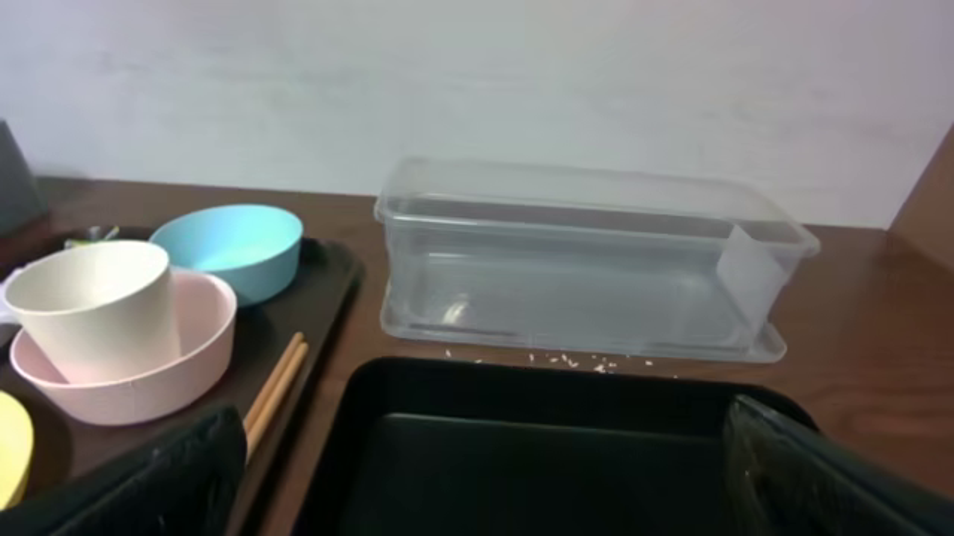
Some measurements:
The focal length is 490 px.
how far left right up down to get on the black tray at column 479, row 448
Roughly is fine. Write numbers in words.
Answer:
Right: zero centimetres; down: fifteen centimetres.
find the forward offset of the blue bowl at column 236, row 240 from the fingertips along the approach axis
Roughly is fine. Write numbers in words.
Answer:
Thirty-five centimetres.
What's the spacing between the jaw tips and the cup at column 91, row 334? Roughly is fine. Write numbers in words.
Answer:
Twenty-six centimetres.
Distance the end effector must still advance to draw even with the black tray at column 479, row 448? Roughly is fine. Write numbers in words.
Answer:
Fifteen centimetres.
